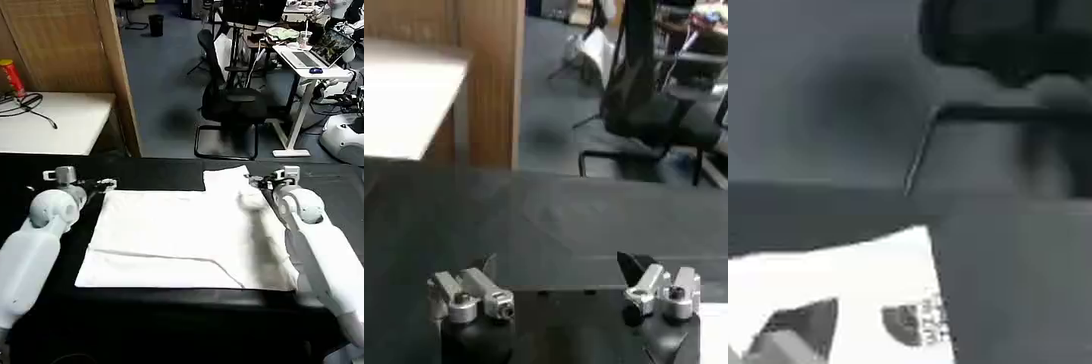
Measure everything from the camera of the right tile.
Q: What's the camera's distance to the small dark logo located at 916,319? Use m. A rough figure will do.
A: 0.32m
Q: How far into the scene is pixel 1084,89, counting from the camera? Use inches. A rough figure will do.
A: 86in
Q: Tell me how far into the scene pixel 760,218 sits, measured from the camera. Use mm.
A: 389mm
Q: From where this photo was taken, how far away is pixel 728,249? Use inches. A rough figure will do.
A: 15in
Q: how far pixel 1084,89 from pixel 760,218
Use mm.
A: 1910mm
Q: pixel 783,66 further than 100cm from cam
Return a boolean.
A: true
